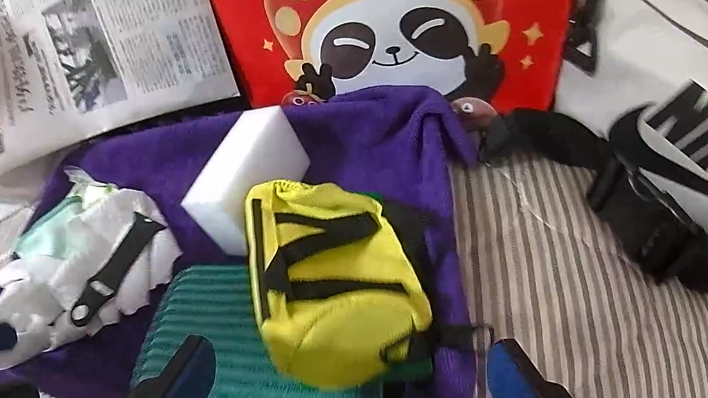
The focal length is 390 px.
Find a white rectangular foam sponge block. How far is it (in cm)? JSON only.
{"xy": [248, 174], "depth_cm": 20.0}
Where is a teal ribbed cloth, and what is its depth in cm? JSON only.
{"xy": [216, 312], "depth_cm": 17.9}
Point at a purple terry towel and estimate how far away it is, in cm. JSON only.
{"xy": [376, 135], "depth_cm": 25.1}
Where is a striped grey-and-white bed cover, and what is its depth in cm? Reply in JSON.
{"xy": [594, 312], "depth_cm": 18.0}
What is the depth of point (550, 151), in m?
0.241
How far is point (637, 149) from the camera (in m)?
0.182
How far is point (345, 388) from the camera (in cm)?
14.8
